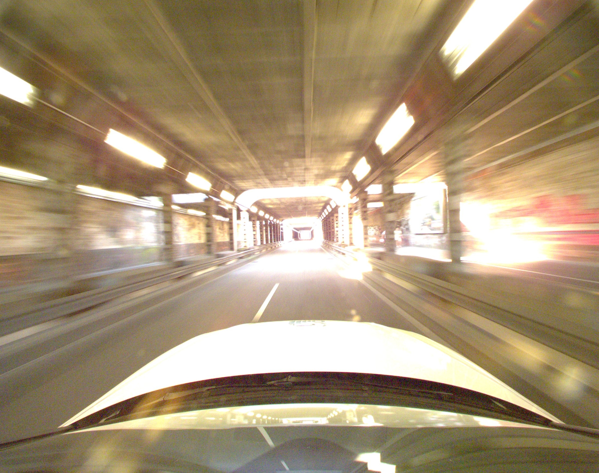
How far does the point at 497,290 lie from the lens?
2.82 m

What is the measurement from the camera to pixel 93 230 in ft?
38.0

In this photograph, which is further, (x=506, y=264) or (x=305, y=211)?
(x=305, y=211)

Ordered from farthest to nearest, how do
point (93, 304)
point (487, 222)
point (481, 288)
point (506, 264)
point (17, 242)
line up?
1. point (487, 222)
2. point (17, 242)
3. point (506, 264)
4. point (93, 304)
5. point (481, 288)

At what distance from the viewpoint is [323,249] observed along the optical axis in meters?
24.3

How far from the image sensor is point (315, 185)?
14351mm

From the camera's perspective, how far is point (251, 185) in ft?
44.6

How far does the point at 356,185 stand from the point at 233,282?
7.77 metres

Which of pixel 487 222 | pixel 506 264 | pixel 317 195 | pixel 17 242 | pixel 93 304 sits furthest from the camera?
pixel 317 195

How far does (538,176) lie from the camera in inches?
340

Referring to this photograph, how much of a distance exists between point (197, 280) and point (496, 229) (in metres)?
13.3

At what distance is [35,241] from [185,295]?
8.05 m

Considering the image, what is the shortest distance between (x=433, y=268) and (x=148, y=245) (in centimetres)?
1724

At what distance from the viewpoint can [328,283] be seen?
7.21 m

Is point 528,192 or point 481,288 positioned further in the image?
point 528,192

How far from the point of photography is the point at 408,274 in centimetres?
531

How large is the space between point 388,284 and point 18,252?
13.4m

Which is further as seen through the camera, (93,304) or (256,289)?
(256,289)

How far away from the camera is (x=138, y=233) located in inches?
578

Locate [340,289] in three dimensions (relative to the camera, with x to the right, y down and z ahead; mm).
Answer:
(1072, 1545, 6452)

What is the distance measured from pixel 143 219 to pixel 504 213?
2061 centimetres

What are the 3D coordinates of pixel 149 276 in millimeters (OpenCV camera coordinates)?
(-4243, 1113, 6167)

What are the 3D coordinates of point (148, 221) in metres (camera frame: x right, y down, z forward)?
(-10.88, -0.94, 15.72)
